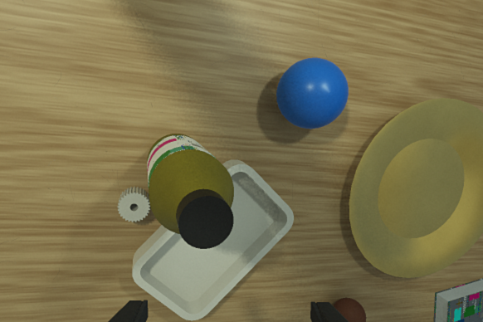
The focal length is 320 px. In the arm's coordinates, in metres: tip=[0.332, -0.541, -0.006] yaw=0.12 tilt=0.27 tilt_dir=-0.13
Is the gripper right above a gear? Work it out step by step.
Gear: at (134, 209)
Spot straight below the gripper: (198, 233)
Error right in the picture ≈ -0.043 m
Error up in the picture ≈ -0.025 m (as if seen from straight overhead; perspective puts the point's pixel above the landing spot)
Picture right, in the arm's axes = (cos(yaw), sin(yaw)) = (cos(0.12), sin(0.12)) = (0.993, 0.120)
Picture up, in the arm's axes = (-sin(yaw), cos(yaw)) = (-0.120, 0.993)
Move = error right * picture right + error up * picture up = -0.043 * (0.993, 0.120) + (-0.025) * (-0.120, 0.993) = (-0.040, -0.030) m
Target = tip + move = (0.332, -0.541) + (-0.040, -0.030) = (0.292, -0.571) m
Distance to move = sqrt((-0.040)^2 + (-0.030)^2) = 0.050 m
Lined up (within 0.02 m)? 0.050 >= 0.02, so no
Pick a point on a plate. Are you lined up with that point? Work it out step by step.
Plate: at (423, 188)
Spot straight below the gripper: (198, 233)
Error right in the picture ≈ 0.307 m
Error up in the picture ≈ -0.032 m (as if seen from straight overhead; perspective puts the point's pixel above the landing spot)
Picture right, in the arm's axes = (cos(yaw), sin(yaw)) = (cos(0.12), sin(0.12)) = (0.993, 0.120)
Picture up, in the arm's axes = (-sin(yaw), cos(yaw)) = (-0.120, 0.993)
Move = error right * picture right + error up * picture up = 0.307 * (0.993, 0.120) + (-0.032) * (-0.120, 0.993) = (0.309, 0.005) m
Target = tip + move = (0.332, -0.541) + (0.309, 0.005) = (0.641, -0.536) m
Distance to move = sqrt(0.309^2 + 0.005^2) = 0.309 m
Lined up (within 0.02 m)? 0.309 >= 0.02, so no
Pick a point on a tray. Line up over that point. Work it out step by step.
Tray: at (218, 266)
Spot straight below the gripper: (198, 233)
Error right in the picture ≈ 0.043 m
Error up in the picture ≈ -0.104 m
Picture right, in the arm's axes = (cos(yaw), sin(yaw)) = (cos(0.12), sin(0.12)) = (0.993, 0.120)
Picture up, in the arm's axes = (-sin(yaw), cos(yaw)) = (-0.120, 0.993)
Move = error right * picture right + error up * picture up = 0.043 * (0.993, 0.120) + (-0.104) * (-0.120, 0.993) = (0.055, -0.098) m
Target = tip + move = (0.332, -0.541) + (0.055, -0.098) = (0.387, -0.639) m
Distance to move = sqrt(0.055^2 + (-0.098)^2) = 0.112 m
Lined up already (within 0.02 m)? 0.112 >= 0.02, so no
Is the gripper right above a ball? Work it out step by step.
Ball: at (312, 93)
Spot straight below the gripper: (198, 233)
Error right in the picture ≈ 0.113 m
Error up in the picture ≈ 0.085 m
Picture right, in the arm's axes = (cos(yaw), sin(yaw)) = (cos(0.12), sin(0.12)) = (0.993, 0.120)
Picture up, in the arm's axes = (-sin(yaw), cos(yaw)) = (-0.120, 0.993)
Move = error right * picture right + error up * picture up = 0.113 * (0.993, 0.120) + 0.085 * (-0.120, 0.993) = (0.102, 0.098) m
Target = tip + move = (0.332, -0.541) + (0.102, 0.098) = (0.434, -0.443) m
Distance to move = sqrt(0.102^2 + 0.098^2) = 0.141 m
Lined up (within 0.02 m)? 0.141 >= 0.02, so no
